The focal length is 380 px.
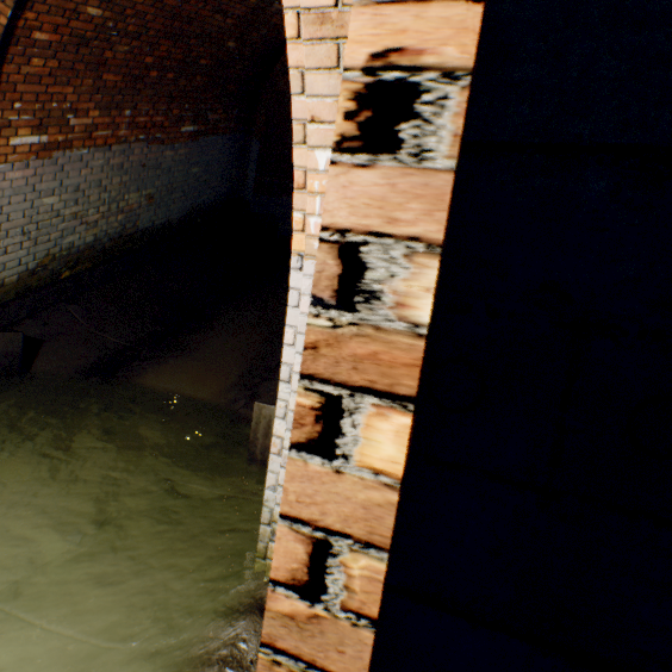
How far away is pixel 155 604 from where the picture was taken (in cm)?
173

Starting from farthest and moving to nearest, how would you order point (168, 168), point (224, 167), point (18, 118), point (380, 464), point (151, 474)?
point (224, 167) > point (168, 168) > point (18, 118) > point (151, 474) > point (380, 464)

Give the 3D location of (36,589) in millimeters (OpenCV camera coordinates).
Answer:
(-1411, 1193, 1816)

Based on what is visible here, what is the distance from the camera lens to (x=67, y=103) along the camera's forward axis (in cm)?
458

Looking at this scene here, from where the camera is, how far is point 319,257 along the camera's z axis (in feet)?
1.86

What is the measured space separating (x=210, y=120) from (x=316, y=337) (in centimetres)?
789

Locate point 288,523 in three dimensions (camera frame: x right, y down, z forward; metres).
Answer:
(-0.07, 0.30, 0.61)

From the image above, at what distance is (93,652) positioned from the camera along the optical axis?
1499 mm

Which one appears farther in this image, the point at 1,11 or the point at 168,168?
the point at 168,168

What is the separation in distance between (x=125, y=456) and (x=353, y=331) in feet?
11.3

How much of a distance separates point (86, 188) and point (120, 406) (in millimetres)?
3157

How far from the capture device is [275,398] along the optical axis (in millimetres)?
2798

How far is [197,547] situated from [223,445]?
112cm

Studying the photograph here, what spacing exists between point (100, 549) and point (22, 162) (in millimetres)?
4417

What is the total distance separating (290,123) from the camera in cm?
1195

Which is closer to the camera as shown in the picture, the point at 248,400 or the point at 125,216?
the point at 248,400

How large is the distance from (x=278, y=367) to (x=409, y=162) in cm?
380

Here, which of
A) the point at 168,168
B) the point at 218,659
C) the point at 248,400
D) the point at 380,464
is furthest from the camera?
the point at 168,168

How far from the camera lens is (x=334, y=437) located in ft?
1.89

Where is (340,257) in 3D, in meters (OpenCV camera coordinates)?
(0.01, -0.11, 0.56)

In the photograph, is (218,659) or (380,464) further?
(218,659)

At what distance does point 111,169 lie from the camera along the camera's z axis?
17.5 feet

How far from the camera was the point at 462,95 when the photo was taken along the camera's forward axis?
50 cm
